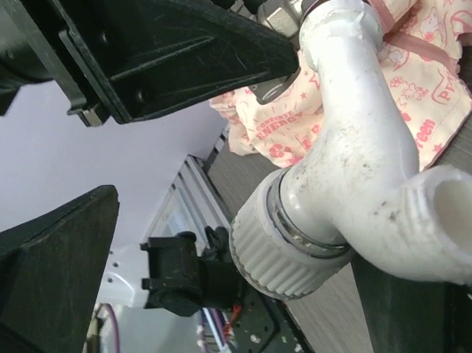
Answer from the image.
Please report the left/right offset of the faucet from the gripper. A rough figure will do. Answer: It comes to 3 cm to the right.
